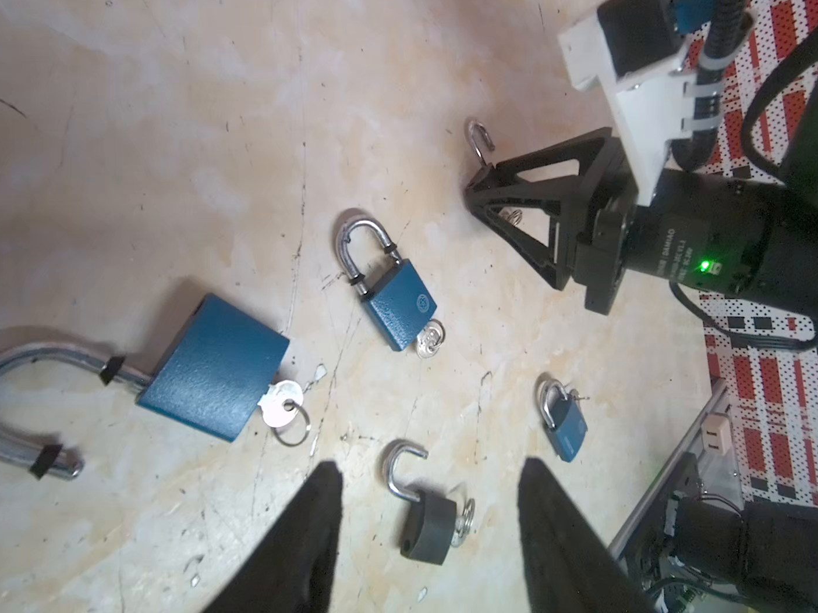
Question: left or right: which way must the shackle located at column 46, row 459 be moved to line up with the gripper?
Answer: right

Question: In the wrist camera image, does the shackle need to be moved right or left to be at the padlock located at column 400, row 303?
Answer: right

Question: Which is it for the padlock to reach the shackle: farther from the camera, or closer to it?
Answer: closer

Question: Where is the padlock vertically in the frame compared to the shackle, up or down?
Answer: up

